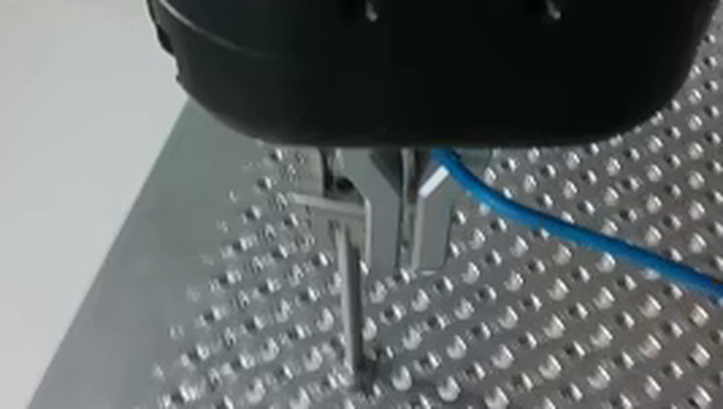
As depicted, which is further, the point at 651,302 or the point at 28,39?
the point at 28,39

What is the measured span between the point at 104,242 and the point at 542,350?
104.4 cm

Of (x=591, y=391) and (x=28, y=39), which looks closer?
(x=591, y=391)

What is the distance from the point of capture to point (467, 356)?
0.360m

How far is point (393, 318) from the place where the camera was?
0.377 metres

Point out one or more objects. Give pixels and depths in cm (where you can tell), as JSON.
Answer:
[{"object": "thin metal rod", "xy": [350, 304], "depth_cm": 31.1}, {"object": "blue cable", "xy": [681, 280]}]

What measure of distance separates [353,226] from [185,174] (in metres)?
0.193

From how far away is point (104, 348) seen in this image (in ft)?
1.200

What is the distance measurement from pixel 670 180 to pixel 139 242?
0.267 m

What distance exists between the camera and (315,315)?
1.229ft

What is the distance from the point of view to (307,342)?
366 mm

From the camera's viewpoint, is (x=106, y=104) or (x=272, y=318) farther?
(x=106, y=104)

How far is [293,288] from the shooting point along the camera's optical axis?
38.4 cm

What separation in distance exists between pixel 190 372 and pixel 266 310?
0.044m

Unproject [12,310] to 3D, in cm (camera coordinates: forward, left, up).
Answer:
(122.2, 52.2, -15.8)

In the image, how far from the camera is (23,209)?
1.325 m

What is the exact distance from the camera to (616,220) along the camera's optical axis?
40.5cm

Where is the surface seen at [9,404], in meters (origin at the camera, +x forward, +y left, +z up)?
(1.139, 0.489, -0.278)
